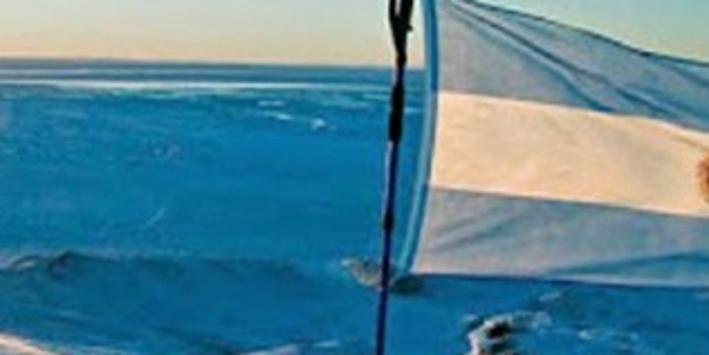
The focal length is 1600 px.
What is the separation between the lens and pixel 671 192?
7593 mm

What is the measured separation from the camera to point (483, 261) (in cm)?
753

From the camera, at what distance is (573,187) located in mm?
7641

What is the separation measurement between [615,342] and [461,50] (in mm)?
3826

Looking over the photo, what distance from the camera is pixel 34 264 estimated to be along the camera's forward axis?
120 ft

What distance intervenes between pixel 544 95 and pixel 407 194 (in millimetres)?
52262

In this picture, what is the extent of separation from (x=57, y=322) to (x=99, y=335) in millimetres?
1024

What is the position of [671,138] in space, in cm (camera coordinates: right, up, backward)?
(147, 18, -764)

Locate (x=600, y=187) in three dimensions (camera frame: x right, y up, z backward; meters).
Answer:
(1.14, -0.05, -7.63)

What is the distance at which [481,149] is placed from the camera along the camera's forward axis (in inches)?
301

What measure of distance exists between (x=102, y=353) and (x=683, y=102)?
22153 millimetres

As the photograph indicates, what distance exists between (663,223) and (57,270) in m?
29.7

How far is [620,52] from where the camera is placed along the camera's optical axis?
775cm

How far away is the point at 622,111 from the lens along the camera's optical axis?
301 inches

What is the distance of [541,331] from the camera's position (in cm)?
1073

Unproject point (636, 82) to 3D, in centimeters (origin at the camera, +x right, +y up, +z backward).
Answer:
(131, 44, -768)

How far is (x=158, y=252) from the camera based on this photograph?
4479cm

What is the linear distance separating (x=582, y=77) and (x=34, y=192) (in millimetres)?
47981
